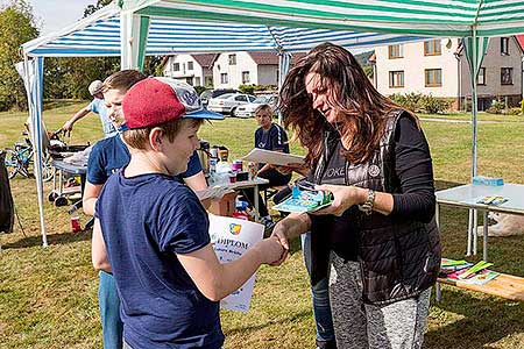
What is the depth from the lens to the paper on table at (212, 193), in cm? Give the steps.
Edge pixels: (196, 195), (233, 190)
True size across the view ~ 17.1 cm
Apparent size = sqrt((233 - 196)**2 + (195 - 190)**2) = 37 px
Focal length ~ 590 px
Distance from the camera = focal length * true size / apparent size = 590 * 17.1 / 37 = 272.7 cm
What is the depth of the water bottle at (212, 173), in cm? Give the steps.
Edge pixels: (213, 157), (210, 185)
True size across the view ~ 28.9 cm
Apparent size = sqrt((213 - 210)**2 + (185 - 157)**2) = 28 px
Distance from the camera = focal length * true size / apparent size = 590 * 28.9 / 28 = 609.0 cm
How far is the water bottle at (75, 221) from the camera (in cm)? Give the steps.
Edge pixels: (72, 210), (77, 232)
True size across the view ~ 26.4 cm
Apparent size = sqrt((77 - 72)**2 + (232 - 210)**2) = 23 px
Distance from the camera = focal length * true size / apparent size = 590 * 26.4 / 23 = 677.2 cm
